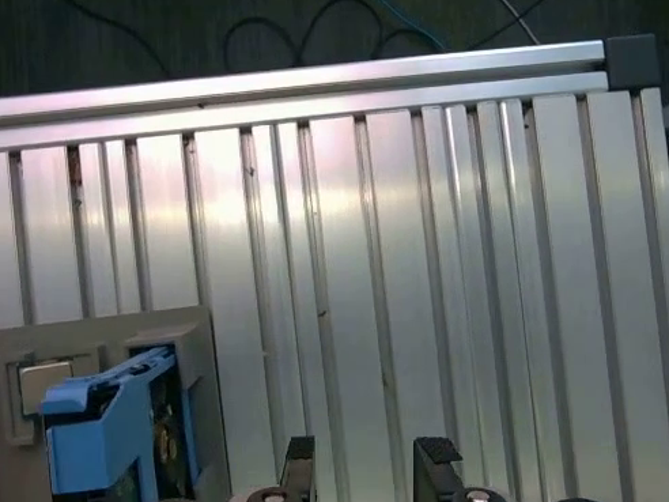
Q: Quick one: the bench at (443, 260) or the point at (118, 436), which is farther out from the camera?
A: bench
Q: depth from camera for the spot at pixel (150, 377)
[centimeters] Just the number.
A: 27.6
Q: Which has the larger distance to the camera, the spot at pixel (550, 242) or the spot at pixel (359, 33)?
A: spot at pixel (359, 33)
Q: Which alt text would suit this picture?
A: A robot gripper over a slotted metal work surface with a blue plastic part in a grey fixture.
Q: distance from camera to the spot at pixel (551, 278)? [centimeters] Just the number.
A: 38.4
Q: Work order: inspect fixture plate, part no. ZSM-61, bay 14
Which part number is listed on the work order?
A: The part number listed is ZSM-61.
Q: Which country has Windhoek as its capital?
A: Namibia
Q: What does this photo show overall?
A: A silvery, grooved metal work surface fills most of the view, with a grey fixture and a blue plastic object at the lower left. Two dark gripper fingers reach in from the bottom edge. Several cables lie on the dark floor beyond the surface.
